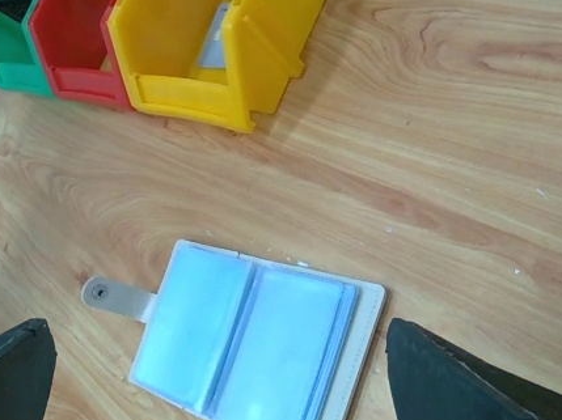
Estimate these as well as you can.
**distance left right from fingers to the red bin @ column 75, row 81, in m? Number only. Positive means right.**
-0.117

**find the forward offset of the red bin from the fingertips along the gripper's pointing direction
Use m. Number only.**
0.345

